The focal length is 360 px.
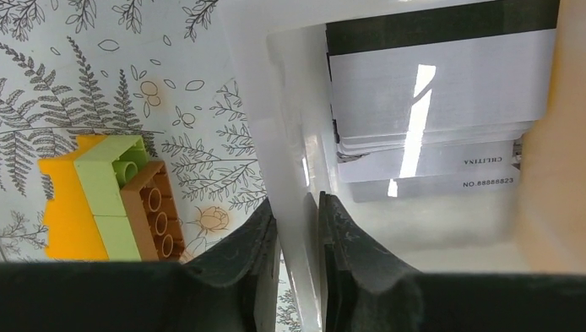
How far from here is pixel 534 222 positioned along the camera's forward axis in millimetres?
187

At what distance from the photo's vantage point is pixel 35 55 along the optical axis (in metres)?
0.187

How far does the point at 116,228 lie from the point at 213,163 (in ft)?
0.195

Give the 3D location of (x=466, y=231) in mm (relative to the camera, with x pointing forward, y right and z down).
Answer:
(207, 101, 38)

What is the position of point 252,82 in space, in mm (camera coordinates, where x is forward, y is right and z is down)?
(101, -11, -23)

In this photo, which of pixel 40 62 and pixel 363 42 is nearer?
pixel 363 42

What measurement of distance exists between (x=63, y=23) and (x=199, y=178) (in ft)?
0.332

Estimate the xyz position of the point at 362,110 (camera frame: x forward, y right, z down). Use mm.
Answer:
(170, 33, -26)

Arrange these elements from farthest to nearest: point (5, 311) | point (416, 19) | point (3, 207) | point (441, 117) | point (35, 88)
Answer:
point (3, 207) > point (35, 88) > point (441, 117) > point (416, 19) > point (5, 311)

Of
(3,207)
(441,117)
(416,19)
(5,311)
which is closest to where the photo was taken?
(5,311)

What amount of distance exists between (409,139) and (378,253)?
0.107 metres

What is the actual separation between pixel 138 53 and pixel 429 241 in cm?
18.9

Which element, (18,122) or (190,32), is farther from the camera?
(18,122)

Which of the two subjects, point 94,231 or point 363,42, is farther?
point 94,231

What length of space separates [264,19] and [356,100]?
3.27 inches

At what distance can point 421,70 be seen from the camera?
157 millimetres

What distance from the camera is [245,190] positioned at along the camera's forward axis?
0.689 ft

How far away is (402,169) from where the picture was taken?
0.189m

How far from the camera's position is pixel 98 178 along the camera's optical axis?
0.587 feet

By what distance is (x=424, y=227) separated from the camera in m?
0.209

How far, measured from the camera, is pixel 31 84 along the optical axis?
0.641 feet

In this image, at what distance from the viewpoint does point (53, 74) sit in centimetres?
19.1

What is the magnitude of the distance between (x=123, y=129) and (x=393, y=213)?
0.515 ft
